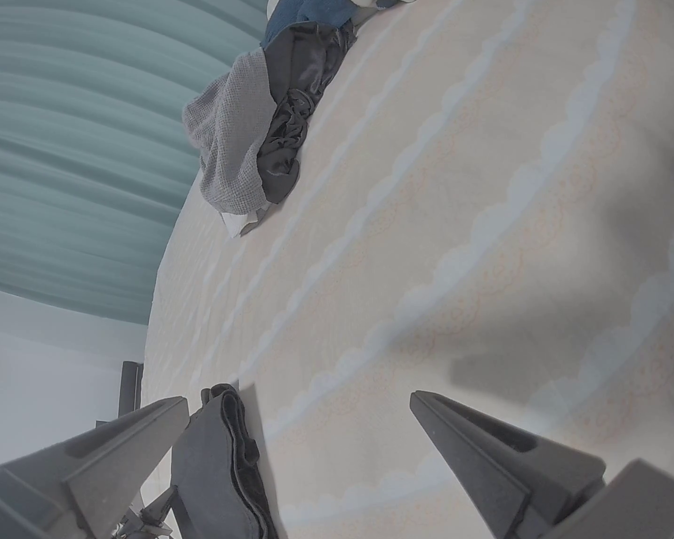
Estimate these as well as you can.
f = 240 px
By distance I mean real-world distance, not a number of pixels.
**Question:** How far is it from pixel (192, 290) over to pixel (401, 480)?
**Answer:** Around 532mm.

**Question:** Which has the lower depth value, pixel (192, 290) or pixel (398, 378)?
**Answer:** Pixel (398, 378) is closest.

**Question:** Please tell me the depth of pixel (401, 480) as seen from the camera.
**Answer:** I'd say 104mm.

**Question:** So how far away from us is pixel (341, 208) in this picture?
**Answer:** It's about 198mm away.

**Question:** Say the depth of pixel (371, 139).
**Answer:** 192mm from the camera.

**Question:** Pixel (288, 306) or pixel (146, 329), farther from camera?
**Answer:** That would be pixel (146, 329).

